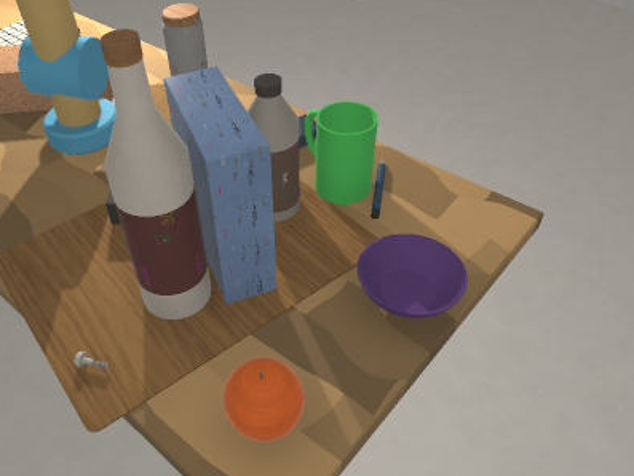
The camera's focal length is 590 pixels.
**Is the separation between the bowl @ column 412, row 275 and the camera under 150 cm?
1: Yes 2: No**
1

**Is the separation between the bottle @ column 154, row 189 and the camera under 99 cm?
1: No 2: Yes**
2

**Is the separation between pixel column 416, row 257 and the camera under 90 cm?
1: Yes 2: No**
1

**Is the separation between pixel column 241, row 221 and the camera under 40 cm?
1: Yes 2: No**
2

